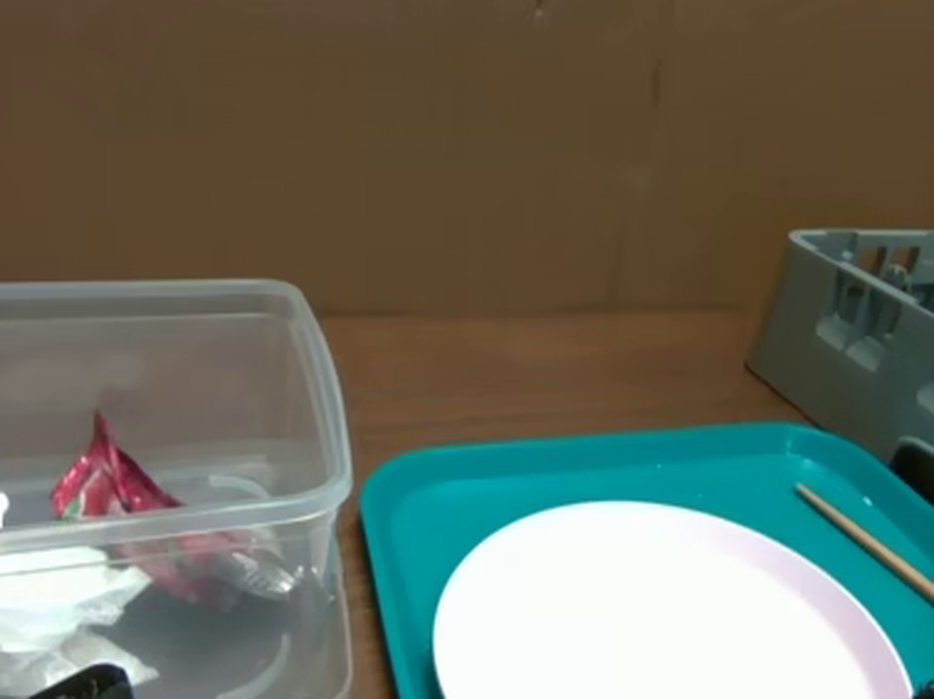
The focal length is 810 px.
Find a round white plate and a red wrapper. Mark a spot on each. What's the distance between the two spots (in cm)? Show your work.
Round white plate: at (675, 680), depth ≈ 32.0 cm
Red wrapper: at (109, 487), depth ≈ 34.9 cm
Difference in the image plane ≈ 25.3 cm
Depth difference = 34.9 - 32.0 = 2.9 cm
Distance = √(difference in the image plane² + depth difference²) = √(25.3² + 2.9²) = 25.5 cm
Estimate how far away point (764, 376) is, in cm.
59.6
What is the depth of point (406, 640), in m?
0.327
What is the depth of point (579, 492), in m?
0.436
